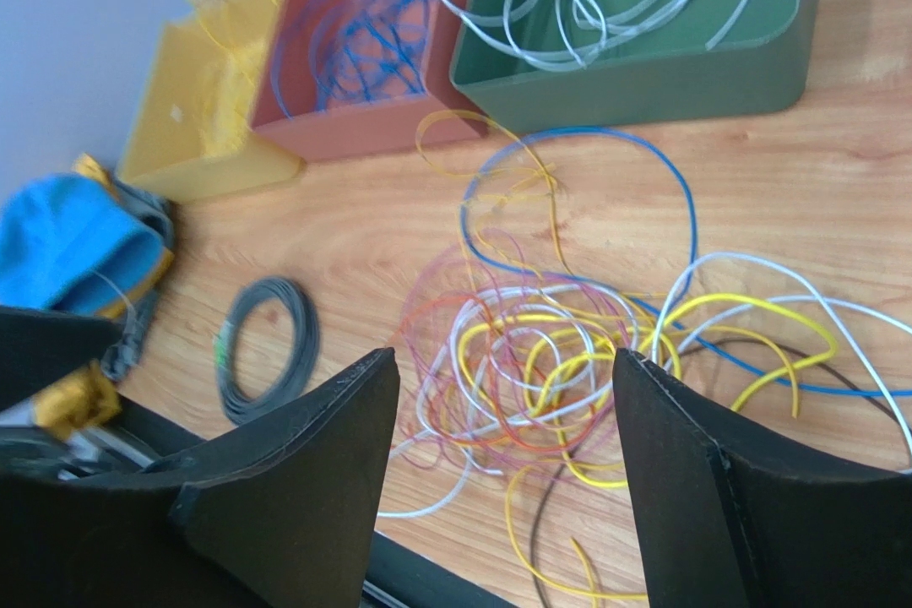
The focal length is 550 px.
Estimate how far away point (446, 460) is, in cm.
32.6
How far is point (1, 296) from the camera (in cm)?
58.3
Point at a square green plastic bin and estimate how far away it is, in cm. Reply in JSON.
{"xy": [657, 78], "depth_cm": 26.1}
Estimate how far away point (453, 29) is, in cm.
33.4
